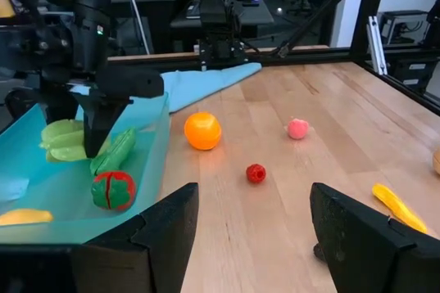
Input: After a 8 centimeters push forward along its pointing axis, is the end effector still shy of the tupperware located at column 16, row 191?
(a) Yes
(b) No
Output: a
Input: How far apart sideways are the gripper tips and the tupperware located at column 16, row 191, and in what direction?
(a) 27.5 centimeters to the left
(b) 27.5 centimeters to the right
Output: a
